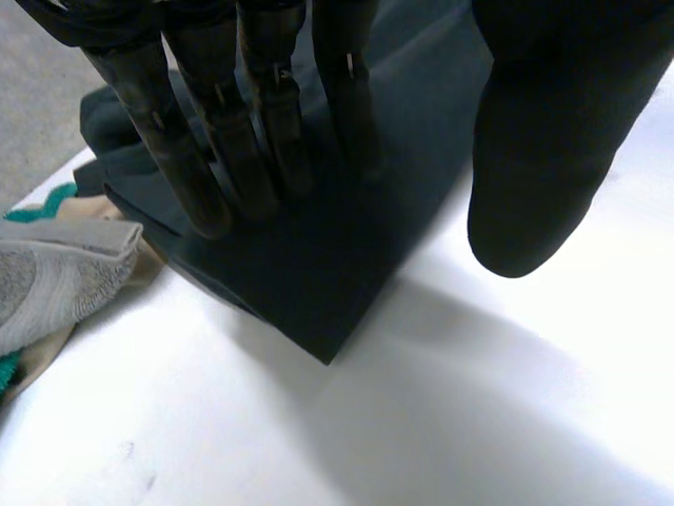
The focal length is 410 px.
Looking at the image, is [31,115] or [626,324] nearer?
[626,324]

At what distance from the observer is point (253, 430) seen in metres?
0.16

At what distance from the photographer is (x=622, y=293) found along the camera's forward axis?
158 millimetres

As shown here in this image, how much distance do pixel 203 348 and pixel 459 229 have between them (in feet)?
0.44

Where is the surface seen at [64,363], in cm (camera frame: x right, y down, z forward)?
(-14.6, 5.7, 21.9)

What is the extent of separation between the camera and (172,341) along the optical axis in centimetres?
20.9

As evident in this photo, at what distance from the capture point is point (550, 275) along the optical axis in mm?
170

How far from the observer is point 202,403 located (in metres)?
0.18

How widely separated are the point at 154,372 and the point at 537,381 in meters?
0.17

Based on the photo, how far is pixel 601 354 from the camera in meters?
0.15

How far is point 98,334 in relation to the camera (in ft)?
0.74

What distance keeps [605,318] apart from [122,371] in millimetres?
217

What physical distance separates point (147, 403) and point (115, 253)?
0.10 m

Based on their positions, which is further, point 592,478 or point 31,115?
point 31,115

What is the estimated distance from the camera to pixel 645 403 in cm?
13.4

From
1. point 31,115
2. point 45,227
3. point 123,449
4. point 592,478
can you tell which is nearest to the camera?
point 592,478

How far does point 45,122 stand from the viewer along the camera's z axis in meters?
0.59

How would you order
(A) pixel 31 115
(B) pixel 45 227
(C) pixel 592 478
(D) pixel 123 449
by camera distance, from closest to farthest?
1. (C) pixel 592 478
2. (D) pixel 123 449
3. (B) pixel 45 227
4. (A) pixel 31 115

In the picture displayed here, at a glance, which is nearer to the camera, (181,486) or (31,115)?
(181,486)

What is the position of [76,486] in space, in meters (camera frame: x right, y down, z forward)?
(-0.111, 0.098, 0.174)

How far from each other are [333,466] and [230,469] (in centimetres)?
4.1

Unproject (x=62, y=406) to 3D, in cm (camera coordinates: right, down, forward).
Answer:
(-13.5, 7.4, 20.1)

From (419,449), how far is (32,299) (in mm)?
241
